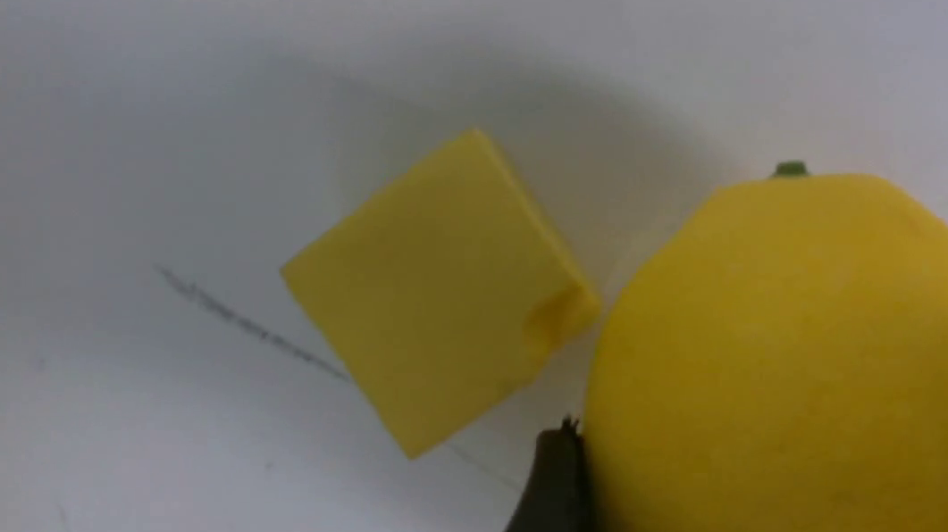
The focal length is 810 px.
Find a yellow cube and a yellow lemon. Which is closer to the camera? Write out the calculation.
Yellow cube: at (440, 287), depth: about 11.9 cm
Yellow lemon: at (818, 397), depth: about 7.9 cm
Compare the depths: 7.9 < 11.9
Closer to the camera: yellow lemon
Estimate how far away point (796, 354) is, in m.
0.081
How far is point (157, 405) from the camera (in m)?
0.160
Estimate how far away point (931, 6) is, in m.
0.136
